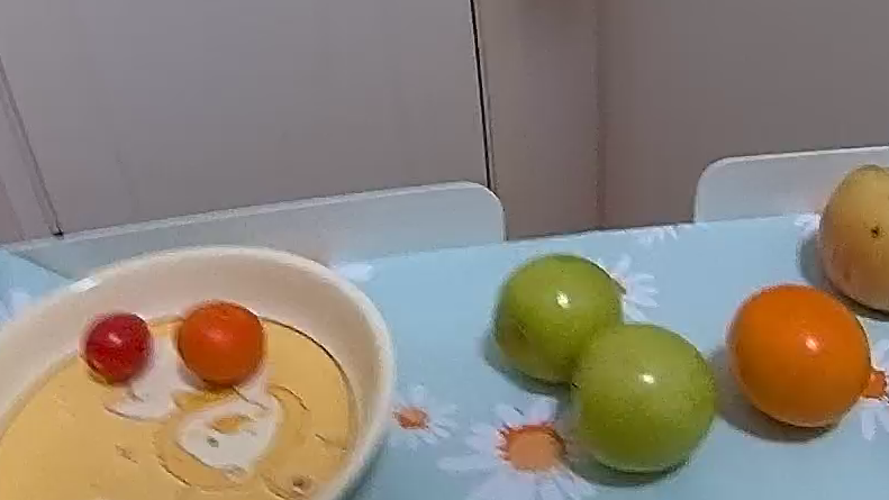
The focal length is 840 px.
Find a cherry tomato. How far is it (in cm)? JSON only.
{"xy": [119, 342], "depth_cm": 37.1}
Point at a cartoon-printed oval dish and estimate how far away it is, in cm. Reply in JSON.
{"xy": [170, 483], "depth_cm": 32.7}
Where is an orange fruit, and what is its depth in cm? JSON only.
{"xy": [800, 356], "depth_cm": 27.4}
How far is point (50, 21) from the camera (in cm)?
121.5
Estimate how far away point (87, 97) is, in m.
1.297
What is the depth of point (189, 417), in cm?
35.7
